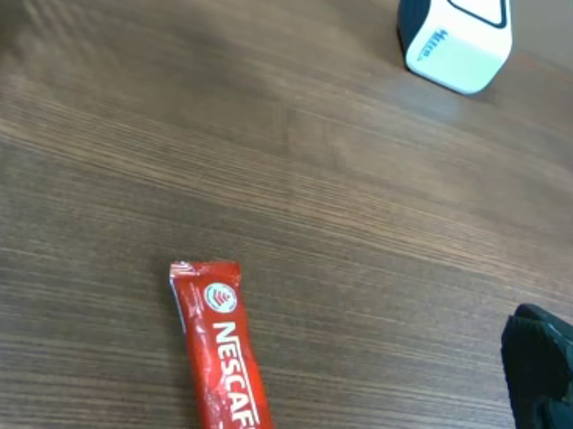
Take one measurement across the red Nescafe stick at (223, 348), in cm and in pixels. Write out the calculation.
True size ≈ 2.5 cm
Endpoints: (191, 355), (250, 343)
Size in the image = √((250 - 191)² + (355 - 343)²) = 60 px
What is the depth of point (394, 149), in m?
0.373
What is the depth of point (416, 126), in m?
0.409
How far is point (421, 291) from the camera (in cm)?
28.7
